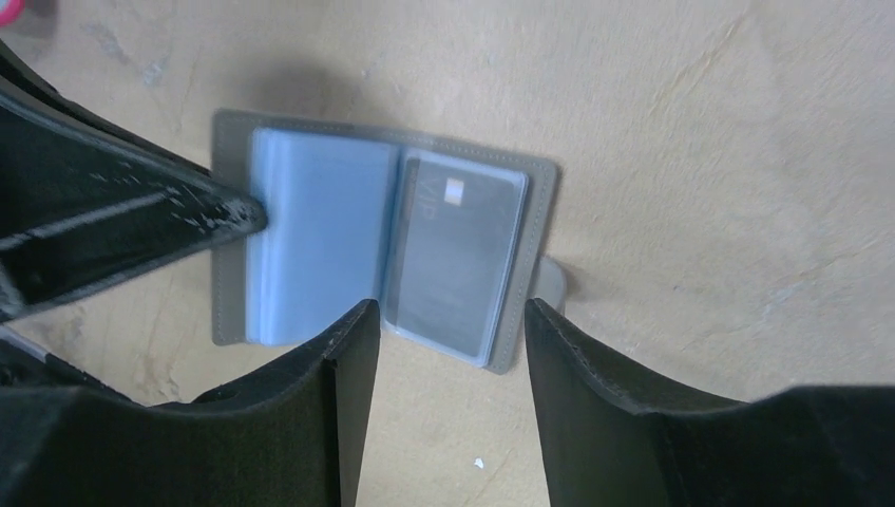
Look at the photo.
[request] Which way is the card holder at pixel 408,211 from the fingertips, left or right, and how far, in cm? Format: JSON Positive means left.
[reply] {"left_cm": 2.1}
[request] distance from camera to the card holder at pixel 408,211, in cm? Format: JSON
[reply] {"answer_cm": 22.4}
